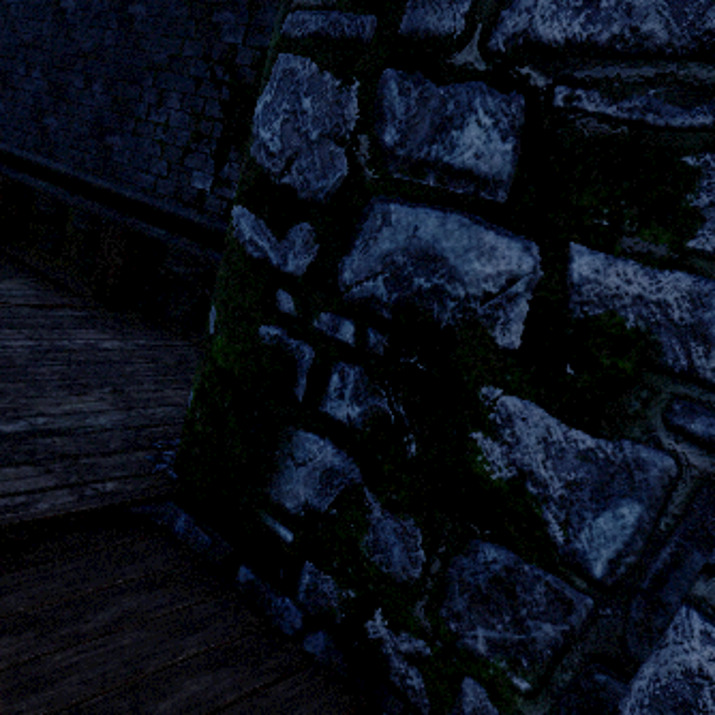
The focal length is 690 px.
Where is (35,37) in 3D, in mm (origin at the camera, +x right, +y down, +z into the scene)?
(-4449, -4414, 8825)

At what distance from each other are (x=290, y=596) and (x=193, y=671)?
0.76 m

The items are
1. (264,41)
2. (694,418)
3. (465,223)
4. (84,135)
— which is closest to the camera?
(694,418)

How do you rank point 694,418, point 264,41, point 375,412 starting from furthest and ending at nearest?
point 264,41 → point 375,412 → point 694,418

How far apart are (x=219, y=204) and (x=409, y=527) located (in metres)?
4.76

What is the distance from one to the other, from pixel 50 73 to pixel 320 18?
6738 mm

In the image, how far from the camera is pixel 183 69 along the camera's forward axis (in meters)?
7.24

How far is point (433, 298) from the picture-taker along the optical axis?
320 centimetres

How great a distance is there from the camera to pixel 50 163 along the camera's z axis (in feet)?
28.5

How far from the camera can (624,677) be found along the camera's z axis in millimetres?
2741

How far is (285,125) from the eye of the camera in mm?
3757

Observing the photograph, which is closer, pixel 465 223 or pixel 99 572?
pixel 465 223

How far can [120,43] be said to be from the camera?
7.81m

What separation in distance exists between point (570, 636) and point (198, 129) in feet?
20.1

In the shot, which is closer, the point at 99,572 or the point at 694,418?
the point at 694,418

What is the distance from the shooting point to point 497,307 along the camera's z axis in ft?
9.88

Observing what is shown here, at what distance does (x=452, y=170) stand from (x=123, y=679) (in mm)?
2724

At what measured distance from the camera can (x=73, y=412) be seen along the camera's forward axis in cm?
514

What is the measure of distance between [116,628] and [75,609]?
0.24 metres

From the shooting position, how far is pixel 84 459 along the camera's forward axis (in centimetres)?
449

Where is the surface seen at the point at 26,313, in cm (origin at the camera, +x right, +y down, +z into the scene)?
(-363, -48, 703)

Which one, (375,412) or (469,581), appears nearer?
(469,581)

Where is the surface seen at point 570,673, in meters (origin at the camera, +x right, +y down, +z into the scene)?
(0.81, 1.24, 2.86)
